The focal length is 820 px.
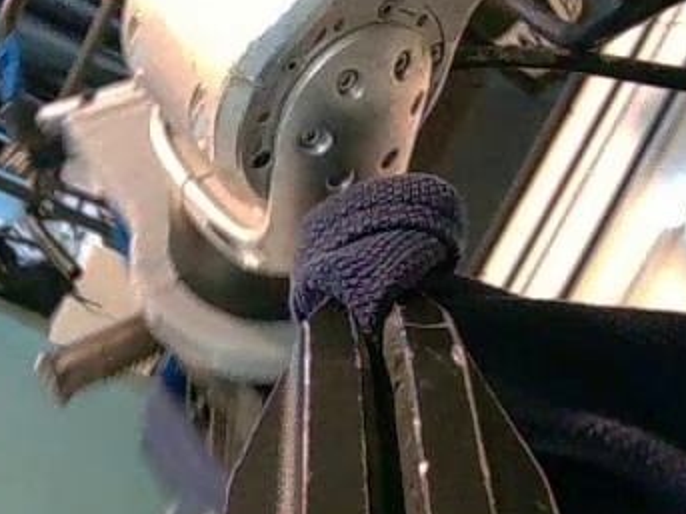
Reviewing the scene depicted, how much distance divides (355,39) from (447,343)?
0.280 ft

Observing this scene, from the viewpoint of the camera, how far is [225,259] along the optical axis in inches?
7.32

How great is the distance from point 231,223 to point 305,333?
91 mm

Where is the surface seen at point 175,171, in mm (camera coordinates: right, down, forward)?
(-38, -20, 183)

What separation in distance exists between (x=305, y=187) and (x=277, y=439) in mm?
96

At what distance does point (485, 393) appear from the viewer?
8.2cm

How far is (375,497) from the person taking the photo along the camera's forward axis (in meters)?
0.073

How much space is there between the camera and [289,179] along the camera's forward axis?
0.167 meters

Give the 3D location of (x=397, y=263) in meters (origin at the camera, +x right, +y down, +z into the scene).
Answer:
(0.006, 0.001, 0.099)

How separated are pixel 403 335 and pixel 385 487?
1.7cm

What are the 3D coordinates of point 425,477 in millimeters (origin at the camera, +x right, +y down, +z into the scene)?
(7, 19, 72)

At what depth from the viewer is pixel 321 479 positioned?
0.073 m

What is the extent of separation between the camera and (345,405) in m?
0.080

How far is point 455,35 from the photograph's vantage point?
0.166 meters

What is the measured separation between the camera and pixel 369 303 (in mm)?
95

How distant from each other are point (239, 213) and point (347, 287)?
0.274ft

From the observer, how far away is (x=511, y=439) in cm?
7.8
